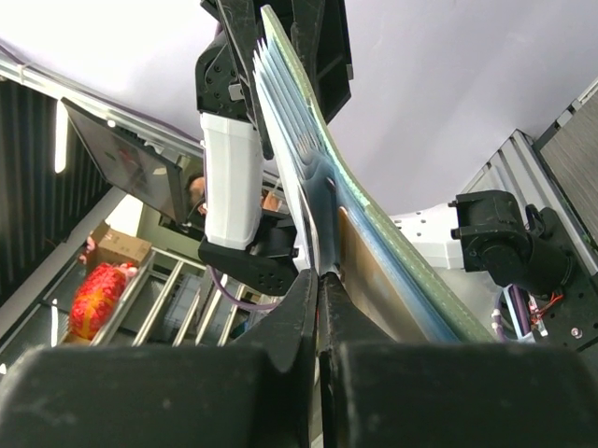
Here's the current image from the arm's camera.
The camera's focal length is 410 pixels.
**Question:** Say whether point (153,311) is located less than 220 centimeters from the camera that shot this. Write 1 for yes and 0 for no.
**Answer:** 0

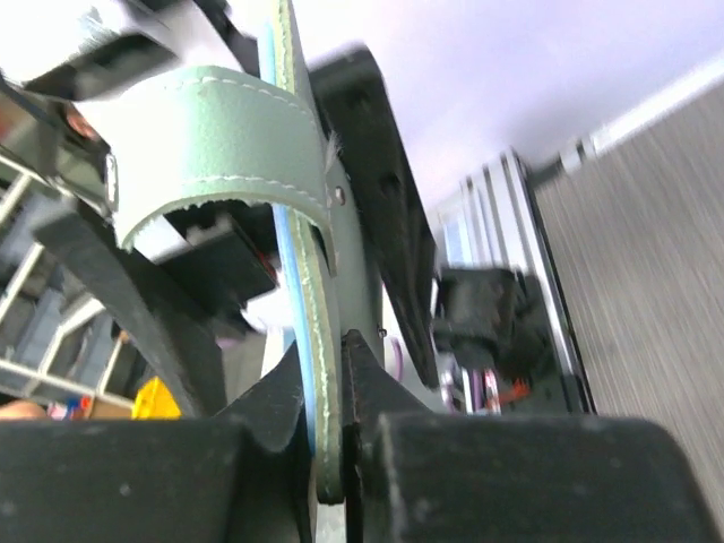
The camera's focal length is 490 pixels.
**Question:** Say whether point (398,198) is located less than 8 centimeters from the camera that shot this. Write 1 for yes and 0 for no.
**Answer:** 0

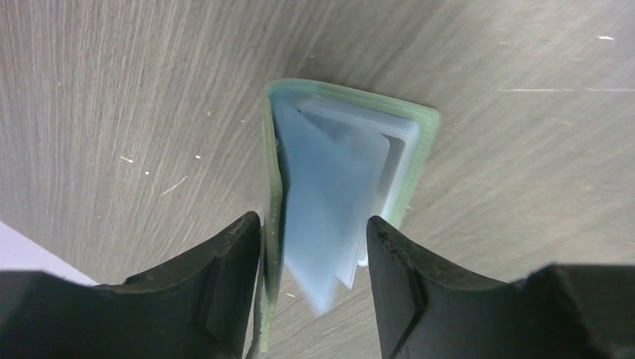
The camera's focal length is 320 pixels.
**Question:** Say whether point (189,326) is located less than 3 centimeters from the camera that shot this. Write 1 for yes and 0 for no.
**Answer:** 0

